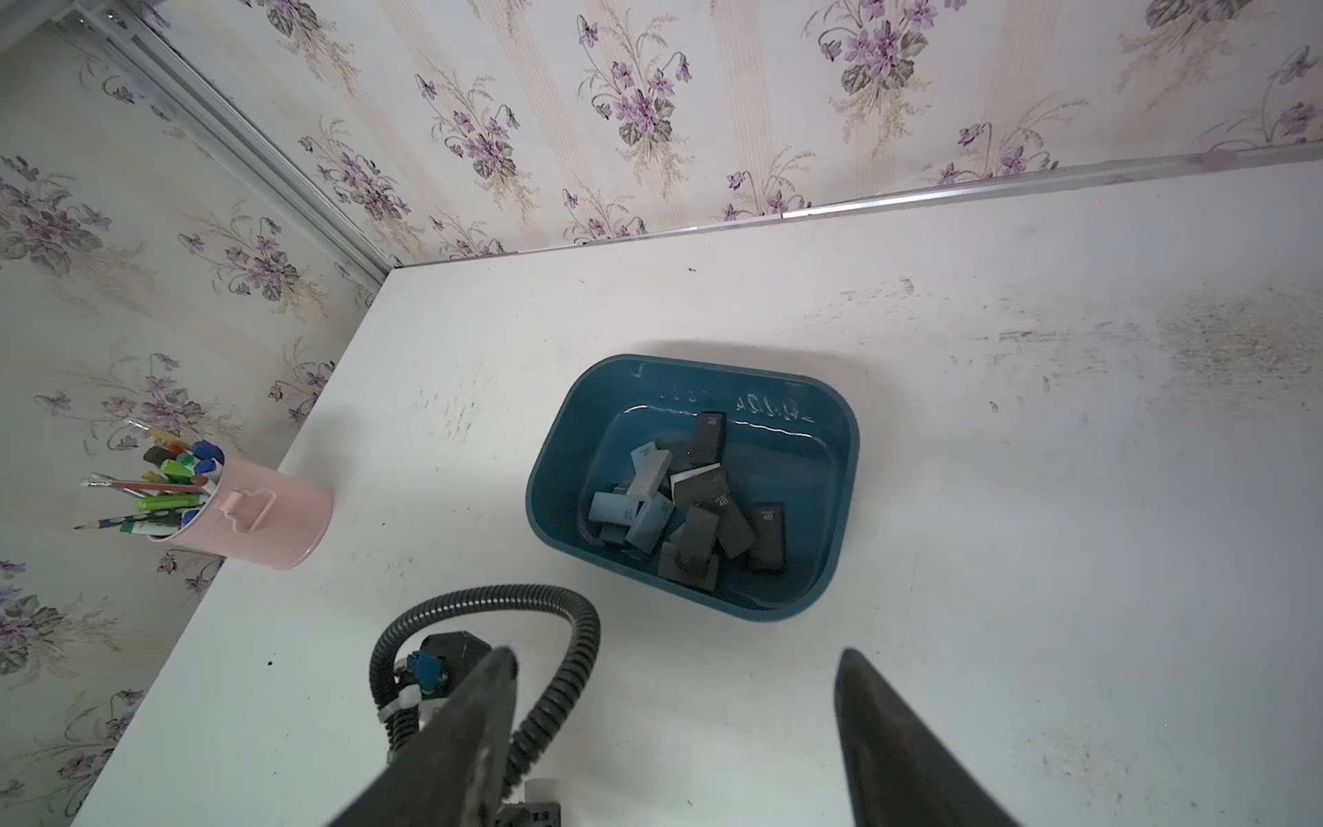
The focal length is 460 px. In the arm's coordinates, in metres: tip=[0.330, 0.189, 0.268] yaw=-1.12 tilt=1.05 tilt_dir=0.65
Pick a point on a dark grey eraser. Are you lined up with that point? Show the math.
Dark grey eraser: pixel (737, 535)
Spot straight below the gripper: (798, 707)
Offset right in the picture ≈ -0.027 m
Offset up in the picture ≈ 0.102 m
Picture right, in the arm's axes = (cos(yaw), sin(yaw)) = (cos(-1.12), sin(-1.12)) = (0.436, -0.900)
Picture up, in the arm's axes = (-sin(yaw), cos(yaw)) = (0.900, 0.436)
Move = offset right × picture right + offset up × picture up = -0.027 × (0.436, -0.900) + 0.102 × (0.900, 0.436) = (0.080, 0.069) m
Target = tip + move = (0.330, 0.189) + (0.080, 0.069) = (0.410, 0.258) m
Distance to move = √(0.080² + 0.069²) = 0.106 m
Lined up (within 0.02 m)? 0.106 ≥ 0.02, so no
